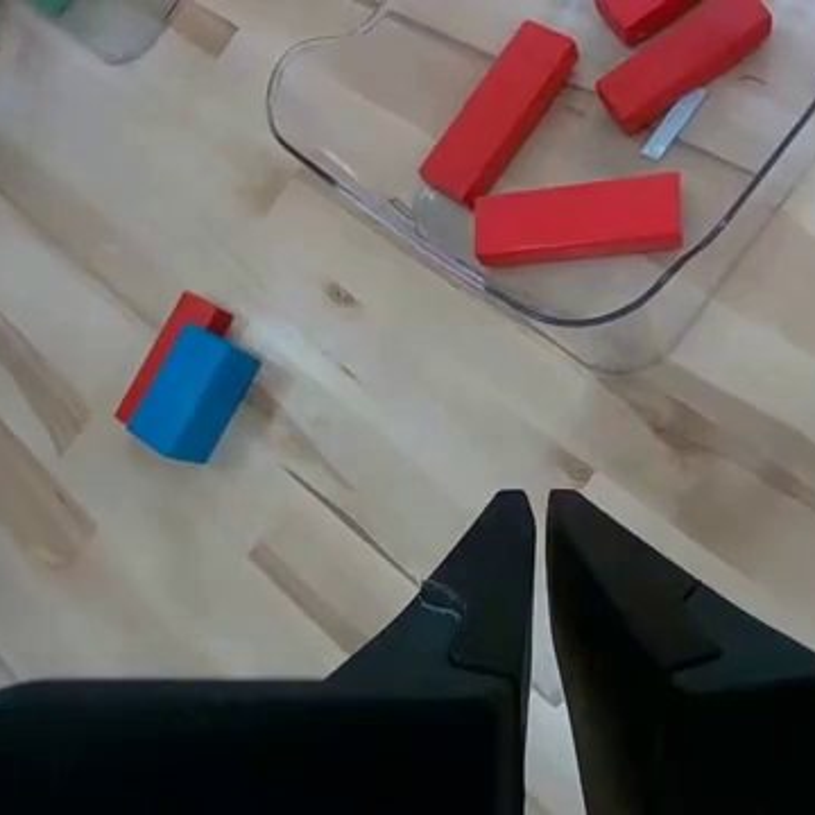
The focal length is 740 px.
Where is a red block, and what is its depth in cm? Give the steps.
Location: (512, 98)
Opposite edges: (474, 93), (529, 133)
Size in the image = sqrt((529 - 474)**2 + (133 - 93)**2) = 68 px
Real size ~ 3.2 cm
Distance from the camera = focal length * real size / size in the image = 740 * 3.2 / 68 = 34.8 cm
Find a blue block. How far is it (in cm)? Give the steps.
Location: (209, 370)
Opposite edges: (161, 454), (226, 341)
Size in the image = sqrt((226 - 161)**2 + (454 - 341)**2) = 130 px
Real size ~ 6.1 cm
Distance from the camera = focal length * real size / size in the image = 740 * 6.1 / 130 = 34.7 cm
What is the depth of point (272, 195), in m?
0.392
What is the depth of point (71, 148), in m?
0.446
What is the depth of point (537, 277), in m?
0.337
